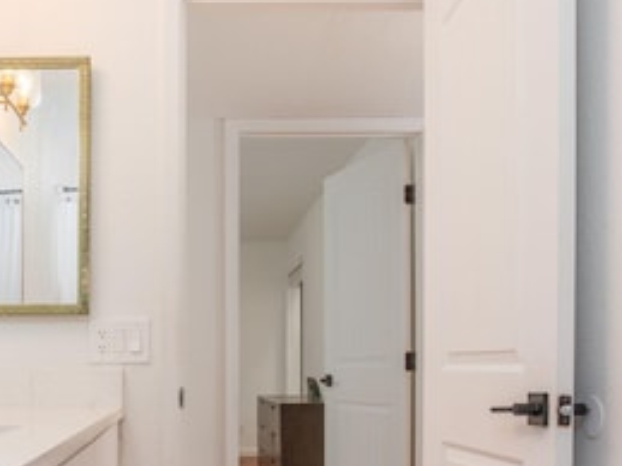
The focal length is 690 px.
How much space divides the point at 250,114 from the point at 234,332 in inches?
39.0

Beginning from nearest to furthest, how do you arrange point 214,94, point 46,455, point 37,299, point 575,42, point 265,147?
1. point 46,455
2. point 575,42
3. point 37,299
4. point 214,94
5. point 265,147

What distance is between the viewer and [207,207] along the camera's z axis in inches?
124

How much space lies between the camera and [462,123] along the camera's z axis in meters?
1.84

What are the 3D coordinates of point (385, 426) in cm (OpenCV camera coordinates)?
(35, 96, 344)

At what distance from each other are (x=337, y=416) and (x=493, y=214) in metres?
2.40

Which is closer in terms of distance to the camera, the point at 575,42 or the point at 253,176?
the point at 575,42

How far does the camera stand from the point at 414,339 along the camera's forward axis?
11.2 ft

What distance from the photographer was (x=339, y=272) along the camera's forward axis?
3885 millimetres

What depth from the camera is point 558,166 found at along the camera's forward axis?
1.46 meters

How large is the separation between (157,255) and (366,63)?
1.52m

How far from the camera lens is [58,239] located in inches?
72.2

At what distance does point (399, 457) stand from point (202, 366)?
1048 mm

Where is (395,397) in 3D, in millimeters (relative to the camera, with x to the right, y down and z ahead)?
(389, 804, 3402)

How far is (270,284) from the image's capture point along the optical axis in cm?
873

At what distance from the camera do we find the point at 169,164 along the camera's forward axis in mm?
1918

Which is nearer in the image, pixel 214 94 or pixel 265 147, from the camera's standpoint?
pixel 214 94

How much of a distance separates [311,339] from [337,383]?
2242 millimetres

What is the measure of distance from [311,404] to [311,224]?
1.80 meters

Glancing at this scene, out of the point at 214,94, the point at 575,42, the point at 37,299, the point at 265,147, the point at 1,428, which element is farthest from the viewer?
the point at 265,147

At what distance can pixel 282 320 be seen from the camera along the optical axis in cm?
867

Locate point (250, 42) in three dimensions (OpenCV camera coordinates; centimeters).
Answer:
(-25, -71, 280)

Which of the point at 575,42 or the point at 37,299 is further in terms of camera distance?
the point at 37,299
